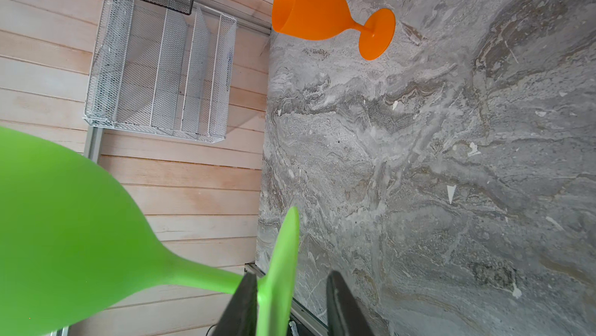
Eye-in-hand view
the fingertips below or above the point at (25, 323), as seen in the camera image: Above.
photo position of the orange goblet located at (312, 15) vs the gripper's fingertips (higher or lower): Higher.
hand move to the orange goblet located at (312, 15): Right by 3.2cm, up by 7.4cm, forward by 29.4cm.
